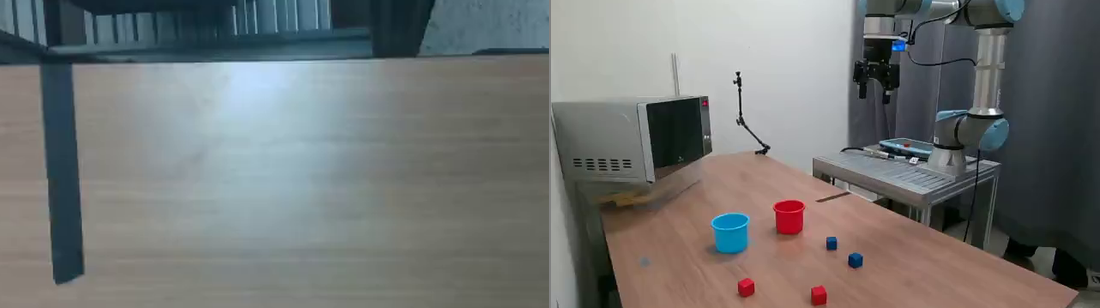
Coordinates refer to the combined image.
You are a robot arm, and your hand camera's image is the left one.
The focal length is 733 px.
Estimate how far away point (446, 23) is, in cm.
124.2
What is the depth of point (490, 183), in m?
0.512
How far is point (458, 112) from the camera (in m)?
0.509
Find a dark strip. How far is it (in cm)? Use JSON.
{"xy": [63, 172], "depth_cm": 53.4}
